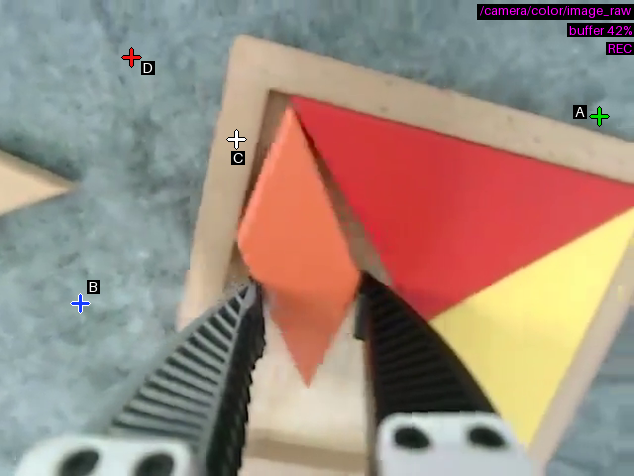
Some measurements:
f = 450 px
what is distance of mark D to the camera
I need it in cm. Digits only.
10.7

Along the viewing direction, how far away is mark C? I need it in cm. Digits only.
10.9

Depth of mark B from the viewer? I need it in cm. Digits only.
12.4

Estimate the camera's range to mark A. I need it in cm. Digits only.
12.0

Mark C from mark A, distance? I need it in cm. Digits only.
9.6

